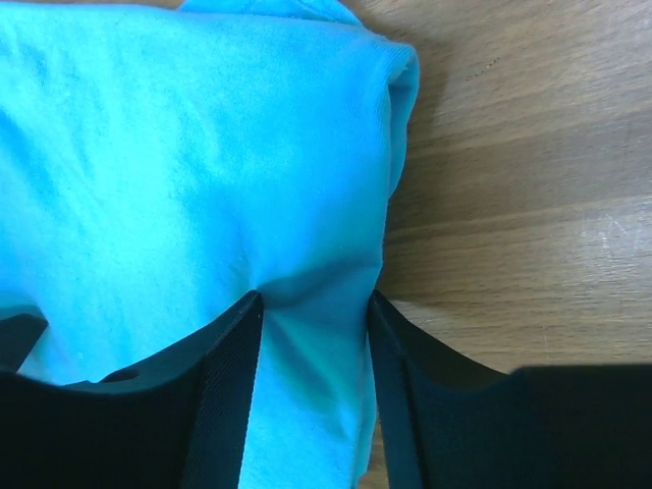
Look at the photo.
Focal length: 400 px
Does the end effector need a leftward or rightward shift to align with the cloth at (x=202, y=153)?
Left.

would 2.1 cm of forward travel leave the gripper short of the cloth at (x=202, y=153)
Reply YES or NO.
YES.

